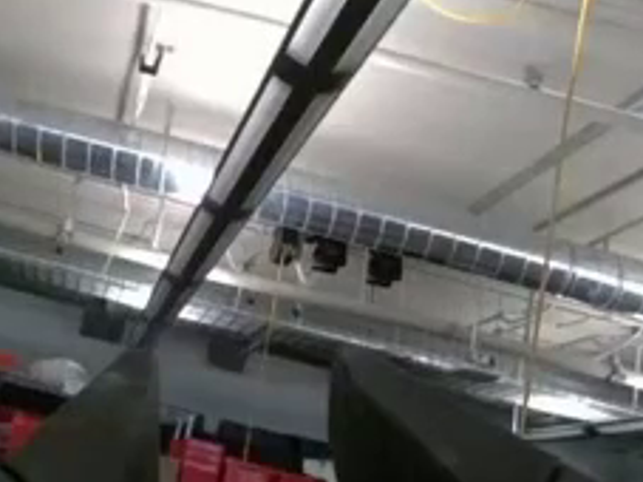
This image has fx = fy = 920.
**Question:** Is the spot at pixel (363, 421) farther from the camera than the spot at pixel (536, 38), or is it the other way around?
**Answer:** the spot at pixel (536, 38)

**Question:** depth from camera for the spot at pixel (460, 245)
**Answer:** 3.99 metres

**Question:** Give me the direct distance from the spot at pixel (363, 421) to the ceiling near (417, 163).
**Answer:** 3.60 metres

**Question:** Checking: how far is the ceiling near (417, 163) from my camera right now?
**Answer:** 3.66 metres

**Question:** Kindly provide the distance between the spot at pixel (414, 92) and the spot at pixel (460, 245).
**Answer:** 0.95 metres

